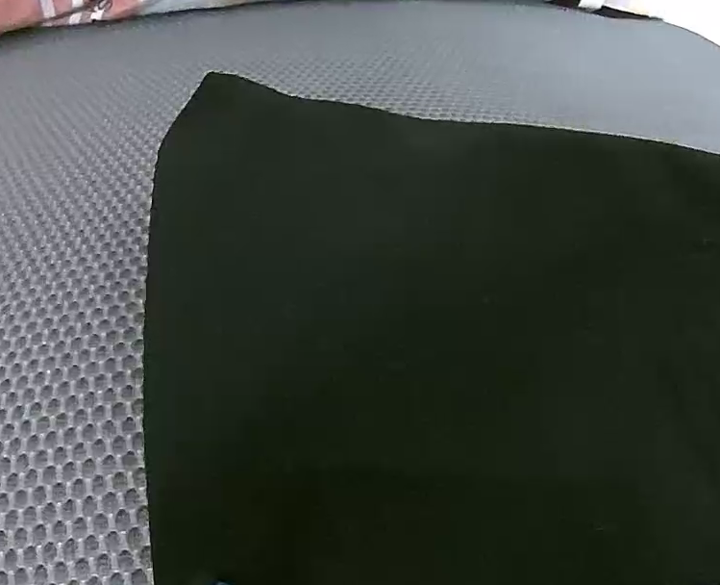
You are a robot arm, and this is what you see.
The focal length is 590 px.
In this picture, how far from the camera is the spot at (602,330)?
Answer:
172 mm
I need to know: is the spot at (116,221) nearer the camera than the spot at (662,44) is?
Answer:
yes
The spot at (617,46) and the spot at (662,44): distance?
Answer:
93 mm
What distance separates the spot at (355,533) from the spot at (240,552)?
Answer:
27 mm
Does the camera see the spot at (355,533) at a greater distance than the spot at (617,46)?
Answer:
no
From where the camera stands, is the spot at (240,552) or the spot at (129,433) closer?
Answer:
the spot at (240,552)
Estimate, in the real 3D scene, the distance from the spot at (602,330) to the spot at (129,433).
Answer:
143 mm
